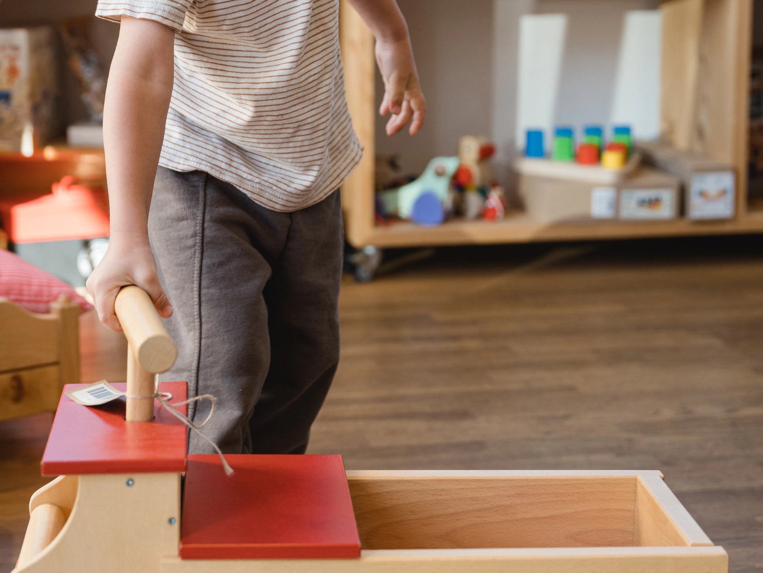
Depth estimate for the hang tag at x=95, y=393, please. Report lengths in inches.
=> 53.7
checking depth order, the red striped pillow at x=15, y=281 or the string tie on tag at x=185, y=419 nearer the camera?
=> string tie on tag
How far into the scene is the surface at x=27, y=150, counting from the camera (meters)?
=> 3.231
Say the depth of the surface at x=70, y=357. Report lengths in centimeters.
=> 222.1
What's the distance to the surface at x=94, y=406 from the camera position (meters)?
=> 1.360
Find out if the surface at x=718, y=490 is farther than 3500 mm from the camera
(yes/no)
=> no
